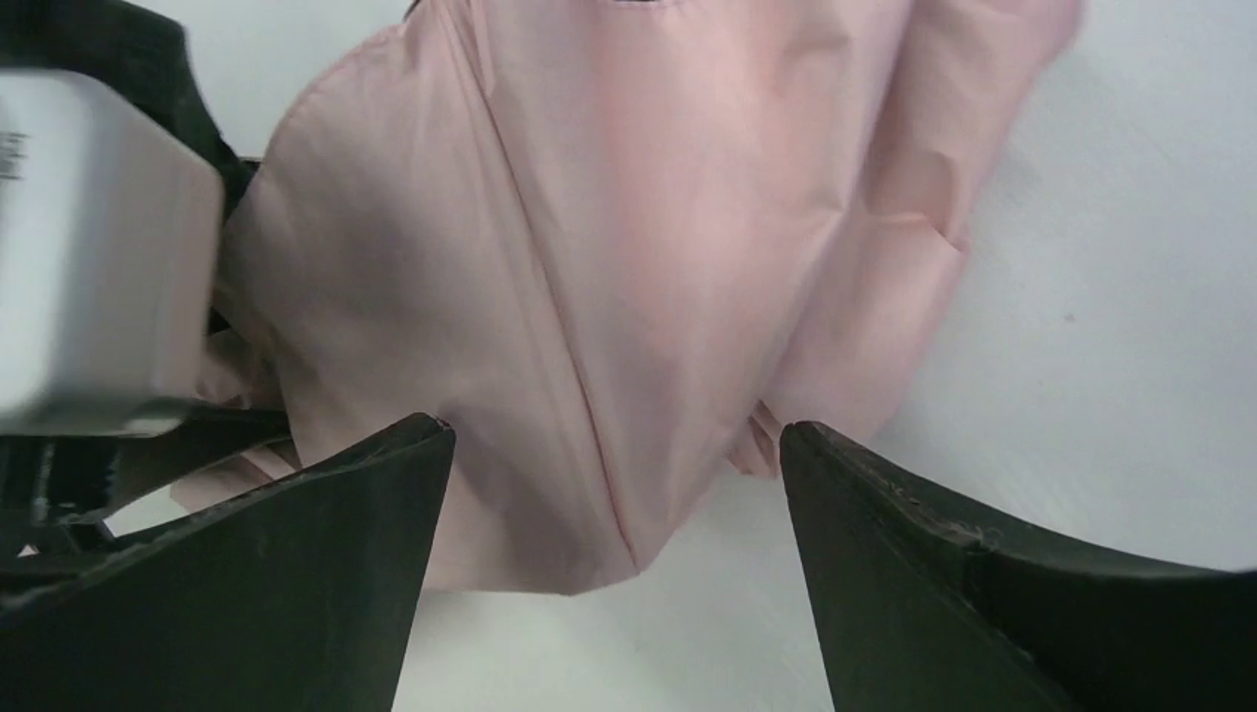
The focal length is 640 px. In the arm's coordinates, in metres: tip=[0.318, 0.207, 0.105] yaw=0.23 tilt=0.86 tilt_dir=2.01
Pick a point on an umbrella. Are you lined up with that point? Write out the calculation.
Umbrella: pixel (623, 252)
Where the gripper would land, going straight down: (617, 429)
Offset right in the picture ≈ 0.002 m
Offset up in the picture ≈ 0.042 m
Picture right, in the arm's axes = (cos(yaw), sin(yaw)) = (cos(0.23), sin(0.23)) = (0.974, 0.228)
Picture up, in the arm's axes = (-sin(yaw), cos(yaw)) = (-0.228, 0.974)
Move = offset right × picture right + offset up × picture up = 0.002 × (0.974, 0.228) + 0.042 × (-0.228, 0.974) = (-0.008, 0.041) m
Target = tip + move = (0.318, 0.207) + (-0.008, 0.041) = (0.310, 0.248) m
Length of the move = √((-0.008)² + 0.041²) = 0.042 m
Lined up (within 0.02 m)? 0.042 ≥ 0.02, so no
